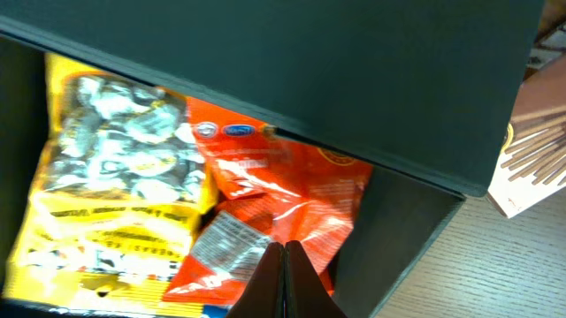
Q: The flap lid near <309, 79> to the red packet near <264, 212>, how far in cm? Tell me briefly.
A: That's roughly 8.5 cm.
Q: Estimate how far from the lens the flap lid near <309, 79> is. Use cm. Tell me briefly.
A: About 8.7 cm.
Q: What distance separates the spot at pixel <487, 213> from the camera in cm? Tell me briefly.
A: It's about 20.4 cm away.
